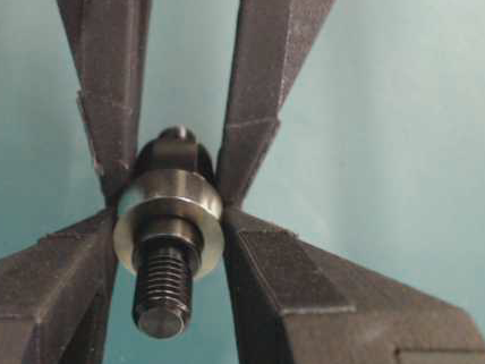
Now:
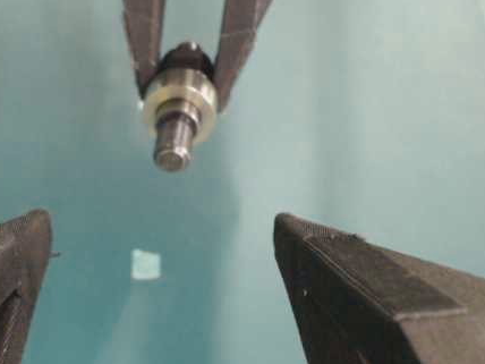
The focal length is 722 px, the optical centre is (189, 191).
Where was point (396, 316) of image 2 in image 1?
on the gripper
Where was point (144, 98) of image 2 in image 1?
[115, 214]
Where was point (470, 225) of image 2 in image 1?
out of view
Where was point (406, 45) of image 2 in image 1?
[452, 89]
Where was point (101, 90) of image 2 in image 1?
[64, 161]
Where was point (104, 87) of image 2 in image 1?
[69, 158]
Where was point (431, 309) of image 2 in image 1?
on the gripper
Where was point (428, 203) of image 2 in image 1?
out of view
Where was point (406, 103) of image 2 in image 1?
[457, 167]
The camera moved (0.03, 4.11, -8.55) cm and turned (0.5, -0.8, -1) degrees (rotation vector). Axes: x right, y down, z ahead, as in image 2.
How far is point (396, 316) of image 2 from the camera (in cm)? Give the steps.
Match in image 1: it moves with the camera, so can't triangulate
Estimated depth ≈ 8.4 cm
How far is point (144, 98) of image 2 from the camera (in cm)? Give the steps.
Match in image 1: (115, 214)
Lens distortion: small
Corrected for the turn = (115, 214) rotated by (-0.5, 0.8, 1) degrees = (125, 219)
Shift in y = 219 - 98 = 121 px
Pixels from centre = 219 - 191 = 28 px
Depth = (focal length × move down - pixels from centre × move ahead) / shift = (722 × 4.11 - 28 × (-8.55)) / 121 = (2967.42 - (-239.4)) / 121 = 3206.82 / 121 = 26.5 cm
